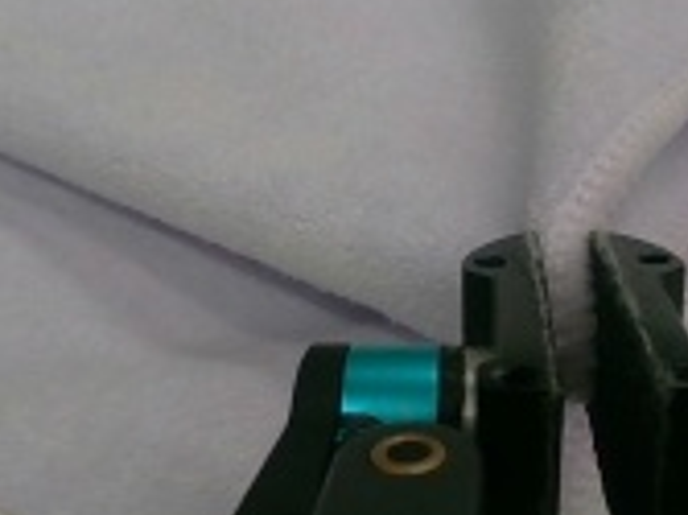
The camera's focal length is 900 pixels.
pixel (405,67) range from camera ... 16.6 cm.
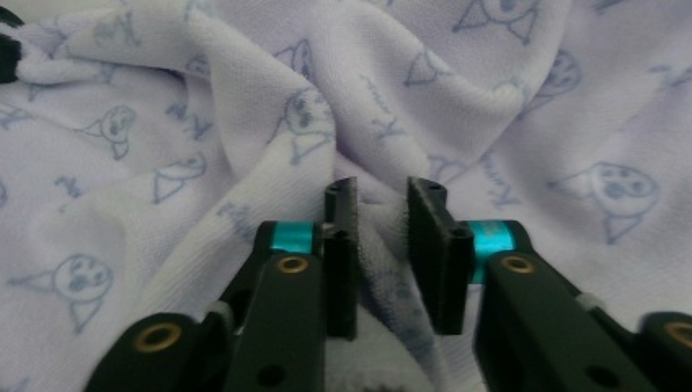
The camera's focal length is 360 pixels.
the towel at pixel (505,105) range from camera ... 11.8 cm.
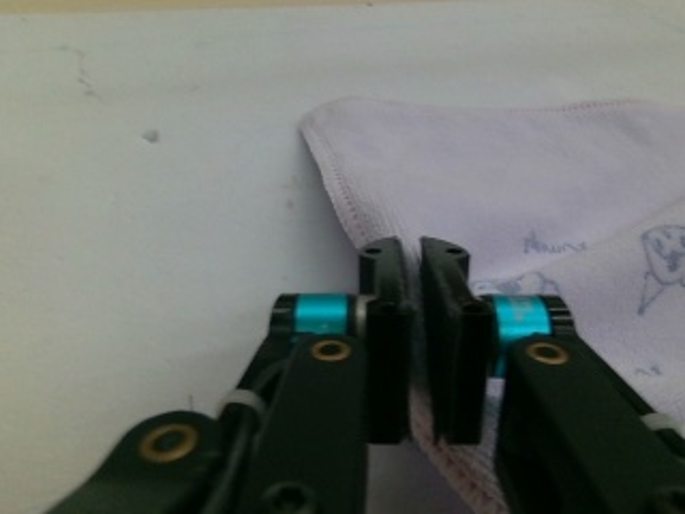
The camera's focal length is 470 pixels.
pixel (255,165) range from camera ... 16.7 cm.
